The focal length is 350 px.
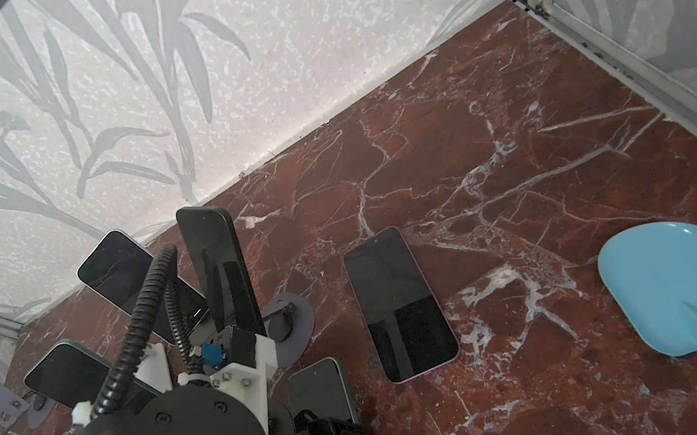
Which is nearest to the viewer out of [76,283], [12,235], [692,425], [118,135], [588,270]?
[692,425]

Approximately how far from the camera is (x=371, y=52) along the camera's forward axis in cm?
56.0

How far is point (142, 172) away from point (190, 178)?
0.267 feet

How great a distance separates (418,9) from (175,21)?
1.099ft

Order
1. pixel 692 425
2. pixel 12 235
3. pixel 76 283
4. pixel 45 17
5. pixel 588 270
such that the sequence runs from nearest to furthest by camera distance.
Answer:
pixel 692 425
pixel 588 270
pixel 45 17
pixel 12 235
pixel 76 283

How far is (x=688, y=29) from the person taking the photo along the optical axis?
38.4 cm

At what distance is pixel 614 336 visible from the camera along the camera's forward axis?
28.4 cm

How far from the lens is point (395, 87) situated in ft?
1.733

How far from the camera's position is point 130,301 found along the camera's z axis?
38.0cm

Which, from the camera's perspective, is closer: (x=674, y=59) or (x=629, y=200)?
(x=629, y=200)

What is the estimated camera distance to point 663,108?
360 millimetres

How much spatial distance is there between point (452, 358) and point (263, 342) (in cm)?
16.4

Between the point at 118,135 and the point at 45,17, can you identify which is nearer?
the point at 45,17

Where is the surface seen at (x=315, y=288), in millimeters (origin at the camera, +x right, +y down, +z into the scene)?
(-43, 81, 413)

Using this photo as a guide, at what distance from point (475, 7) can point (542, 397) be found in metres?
0.491

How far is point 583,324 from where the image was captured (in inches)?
11.60

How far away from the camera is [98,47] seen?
43.9 centimetres

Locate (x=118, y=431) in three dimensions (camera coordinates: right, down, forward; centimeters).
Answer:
(-8.8, 7.6, 11.5)

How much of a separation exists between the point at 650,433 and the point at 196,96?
593mm

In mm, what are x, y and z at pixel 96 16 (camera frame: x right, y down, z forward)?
(-319, -237, 417)

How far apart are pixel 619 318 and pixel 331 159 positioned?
0.352m

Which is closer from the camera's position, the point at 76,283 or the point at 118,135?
the point at 118,135

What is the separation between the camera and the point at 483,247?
0.358 metres
